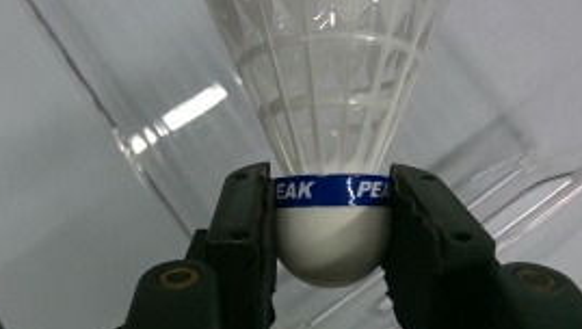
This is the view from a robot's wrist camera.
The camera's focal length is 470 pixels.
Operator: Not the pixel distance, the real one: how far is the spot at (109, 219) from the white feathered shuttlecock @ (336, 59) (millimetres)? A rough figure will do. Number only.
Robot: 157
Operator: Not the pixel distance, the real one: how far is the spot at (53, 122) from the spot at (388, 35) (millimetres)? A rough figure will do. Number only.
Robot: 180
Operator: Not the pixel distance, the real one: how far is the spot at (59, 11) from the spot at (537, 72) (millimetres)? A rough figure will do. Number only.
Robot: 234
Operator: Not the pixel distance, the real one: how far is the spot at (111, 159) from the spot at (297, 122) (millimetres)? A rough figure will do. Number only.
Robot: 147
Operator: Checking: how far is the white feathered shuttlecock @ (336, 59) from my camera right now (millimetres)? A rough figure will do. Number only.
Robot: 87
